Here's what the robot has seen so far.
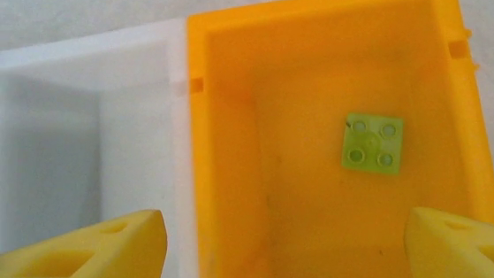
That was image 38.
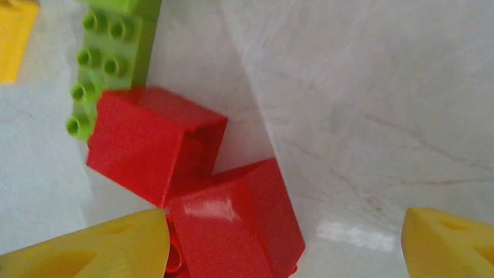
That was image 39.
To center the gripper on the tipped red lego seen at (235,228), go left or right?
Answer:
Left, I think.
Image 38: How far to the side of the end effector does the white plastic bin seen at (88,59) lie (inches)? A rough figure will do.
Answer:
Maybe 4 inches left.
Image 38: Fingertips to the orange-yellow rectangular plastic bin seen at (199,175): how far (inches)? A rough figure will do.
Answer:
approx 3 inches
